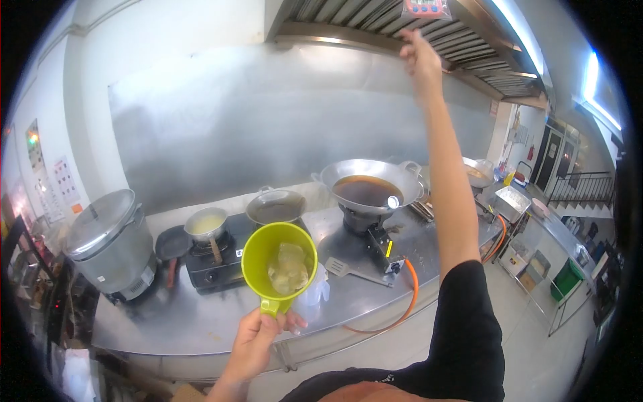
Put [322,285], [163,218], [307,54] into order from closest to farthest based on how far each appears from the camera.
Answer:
[322,285] → [307,54] → [163,218]

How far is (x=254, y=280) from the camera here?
21.4cm

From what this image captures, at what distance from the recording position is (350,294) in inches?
36.38

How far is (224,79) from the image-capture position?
0.85 metres

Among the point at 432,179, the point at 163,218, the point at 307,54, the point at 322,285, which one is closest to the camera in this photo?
the point at 432,179

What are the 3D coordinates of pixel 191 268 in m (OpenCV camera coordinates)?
(-0.536, 0.276, 0.751)

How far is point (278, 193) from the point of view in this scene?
1023 millimetres

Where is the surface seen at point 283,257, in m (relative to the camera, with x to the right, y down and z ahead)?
(-0.039, 0.066, 0.249)

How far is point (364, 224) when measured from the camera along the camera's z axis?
41.82 inches

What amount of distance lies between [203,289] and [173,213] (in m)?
0.69

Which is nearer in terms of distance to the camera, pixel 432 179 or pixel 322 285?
pixel 432 179

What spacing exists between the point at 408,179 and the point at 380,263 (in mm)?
498

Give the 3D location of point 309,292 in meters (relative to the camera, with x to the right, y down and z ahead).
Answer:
(-0.022, 0.333, 0.728)

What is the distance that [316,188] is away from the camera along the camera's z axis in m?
1.50

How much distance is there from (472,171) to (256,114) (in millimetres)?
1715

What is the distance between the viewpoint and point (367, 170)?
1.09m

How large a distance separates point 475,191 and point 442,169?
1.44 m

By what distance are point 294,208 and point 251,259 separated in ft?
2.40

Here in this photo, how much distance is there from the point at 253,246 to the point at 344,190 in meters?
0.92

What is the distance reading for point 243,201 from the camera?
4.386ft

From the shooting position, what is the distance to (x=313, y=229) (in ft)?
3.72

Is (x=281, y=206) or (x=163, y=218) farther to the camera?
(x=163, y=218)
